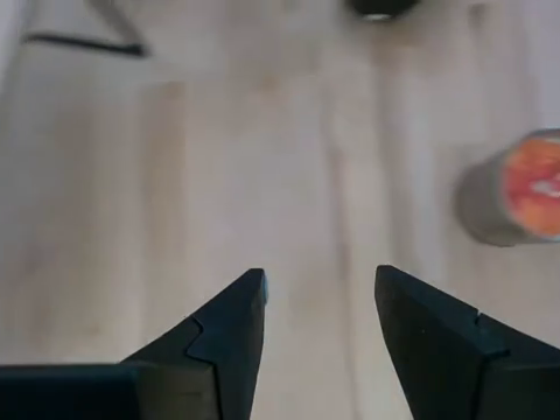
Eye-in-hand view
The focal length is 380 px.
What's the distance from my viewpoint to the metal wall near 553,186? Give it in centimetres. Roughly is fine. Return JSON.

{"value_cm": 24}

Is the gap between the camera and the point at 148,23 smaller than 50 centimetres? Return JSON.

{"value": true}

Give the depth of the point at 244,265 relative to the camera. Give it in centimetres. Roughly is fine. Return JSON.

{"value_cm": 34}

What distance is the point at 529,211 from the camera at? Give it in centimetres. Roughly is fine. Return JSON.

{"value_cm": 24}

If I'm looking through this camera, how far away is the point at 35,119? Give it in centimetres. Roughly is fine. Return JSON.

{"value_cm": 40}

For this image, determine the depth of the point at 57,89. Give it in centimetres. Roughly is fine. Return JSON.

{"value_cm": 40}

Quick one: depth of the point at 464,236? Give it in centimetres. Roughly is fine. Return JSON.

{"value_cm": 32}

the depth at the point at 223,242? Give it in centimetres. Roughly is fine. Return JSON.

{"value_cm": 35}

